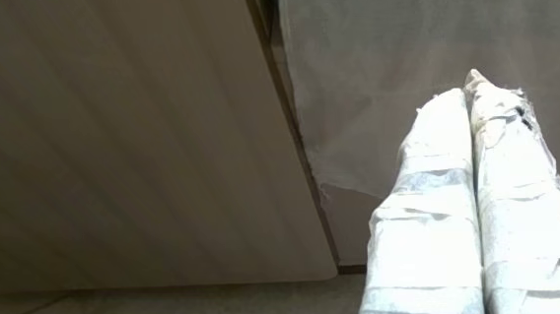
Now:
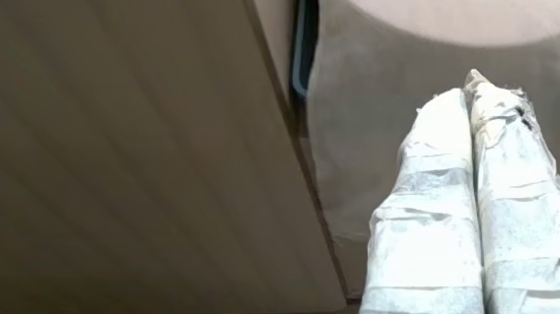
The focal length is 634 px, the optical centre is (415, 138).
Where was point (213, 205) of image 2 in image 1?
[174, 138]
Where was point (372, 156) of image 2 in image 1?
[357, 73]
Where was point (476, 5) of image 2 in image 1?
out of view
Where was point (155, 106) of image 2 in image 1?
out of view
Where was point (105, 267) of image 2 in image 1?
[58, 222]
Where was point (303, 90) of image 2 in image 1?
out of view
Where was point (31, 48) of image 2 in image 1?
out of view
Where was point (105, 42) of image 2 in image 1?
out of view
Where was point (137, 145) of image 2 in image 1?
[71, 50]
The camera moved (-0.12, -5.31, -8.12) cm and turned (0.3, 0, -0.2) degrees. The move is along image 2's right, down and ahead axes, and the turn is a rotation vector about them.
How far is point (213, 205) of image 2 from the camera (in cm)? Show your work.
Same point in image 1: (174, 138)
Lens distortion: small
Corrected for the turn = (174, 138) rotated by (-0.3, 0, 0.2) degrees = (174, 140)
Shift in y = 140 - 205 = -65 px
Pixels from centre = 140 - 138 = 2 px
Depth = (focal length * move down - pixels from centre * move ahead) / shift = (634 * (-5.31) - 2 * (-8.12)) / (-65) = (-3366.54 - (-16.24)) / (-65) = -3350.3 / (-65) = 51.5 cm
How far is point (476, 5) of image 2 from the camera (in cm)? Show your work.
Same point in image 1: out of view, so can't triangulate
Depth by eye: about 41.9 cm
